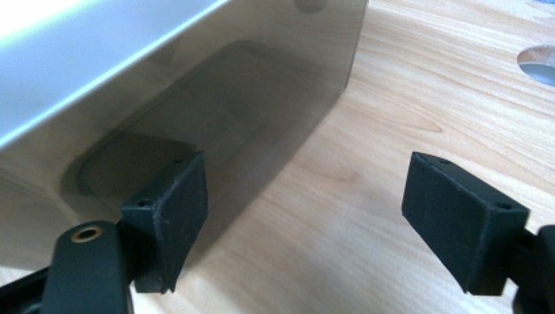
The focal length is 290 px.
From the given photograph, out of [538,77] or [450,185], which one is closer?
[450,185]

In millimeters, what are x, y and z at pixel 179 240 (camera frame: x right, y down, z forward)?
(-26, 22, 76)

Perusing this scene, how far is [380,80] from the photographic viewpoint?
213 millimetres

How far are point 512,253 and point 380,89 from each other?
0.160 m

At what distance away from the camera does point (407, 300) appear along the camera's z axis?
5.04 inches

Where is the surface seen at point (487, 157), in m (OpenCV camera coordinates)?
(0.124, 0.001, 0.166)

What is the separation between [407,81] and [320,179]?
10.7 centimetres

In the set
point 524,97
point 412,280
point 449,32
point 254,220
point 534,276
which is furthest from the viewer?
point 449,32

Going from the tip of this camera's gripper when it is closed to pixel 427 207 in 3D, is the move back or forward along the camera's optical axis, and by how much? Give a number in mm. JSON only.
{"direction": "back", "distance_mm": 23}

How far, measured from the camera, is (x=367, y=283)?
5.28 inches

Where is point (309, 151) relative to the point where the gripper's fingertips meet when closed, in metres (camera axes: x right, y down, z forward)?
(0.012, -0.010, 0.070)

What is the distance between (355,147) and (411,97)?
0.200 feet

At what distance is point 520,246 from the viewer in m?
0.064

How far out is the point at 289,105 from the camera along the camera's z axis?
0.161m

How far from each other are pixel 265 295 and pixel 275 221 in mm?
37

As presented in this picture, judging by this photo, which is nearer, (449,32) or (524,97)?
(524,97)

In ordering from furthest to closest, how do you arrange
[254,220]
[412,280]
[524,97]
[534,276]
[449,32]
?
[449,32]
[524,97]
[254,220]
[412,280]
[534,276]

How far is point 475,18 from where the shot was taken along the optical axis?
0.245 meters

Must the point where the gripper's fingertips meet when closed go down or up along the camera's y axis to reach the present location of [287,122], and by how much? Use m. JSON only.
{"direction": "up", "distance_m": 0.027}

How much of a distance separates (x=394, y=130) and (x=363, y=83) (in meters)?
0.049

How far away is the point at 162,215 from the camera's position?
6.7 cm

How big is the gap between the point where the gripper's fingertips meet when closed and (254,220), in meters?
0.058

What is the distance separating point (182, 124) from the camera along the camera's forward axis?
0.291 feet

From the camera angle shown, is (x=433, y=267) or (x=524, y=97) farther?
(x=524, y=97)

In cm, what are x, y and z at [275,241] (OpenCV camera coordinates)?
(-0.1, 4.5, 15.0)

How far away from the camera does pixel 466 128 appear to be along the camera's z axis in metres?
0.180

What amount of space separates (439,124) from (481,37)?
0.359ft
